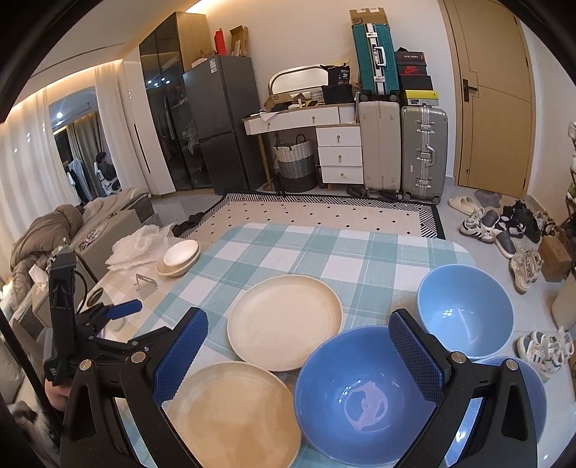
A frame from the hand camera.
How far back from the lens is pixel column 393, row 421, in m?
I'd estimate 0.212 m.
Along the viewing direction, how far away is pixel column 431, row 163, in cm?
Somewhere near 143.5 cm.
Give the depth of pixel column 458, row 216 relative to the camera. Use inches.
Roughly 56.7 in.
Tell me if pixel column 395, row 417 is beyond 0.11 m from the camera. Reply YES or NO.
YES
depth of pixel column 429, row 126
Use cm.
Looks like 126.2 cm.
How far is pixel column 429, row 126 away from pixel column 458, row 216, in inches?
The distance is about 29.7 in.
